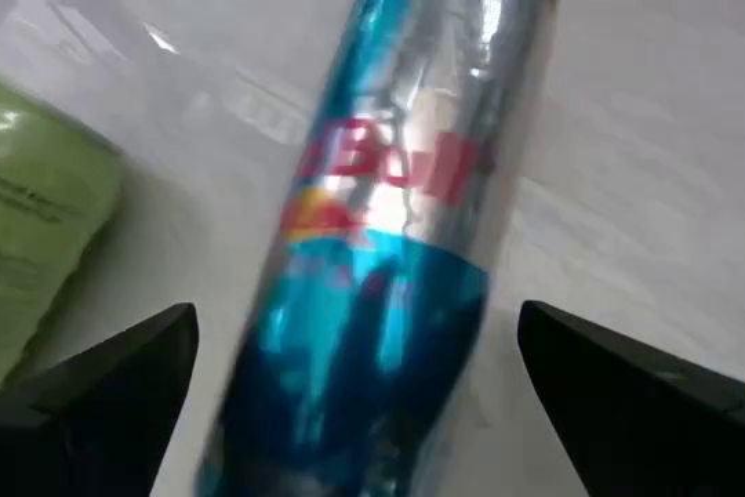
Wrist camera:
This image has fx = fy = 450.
Compute the lateral displacement of the blue-and-silver beverage can from the center of the fingertips.

0.2 centimeters left

My hand camera: how far up or down to the blue-and-silver beverage can from my aim?

1.2 centimeters up

Depth estimate for the blue-and-silver beverage can, please.

Around 8.7 centimeters

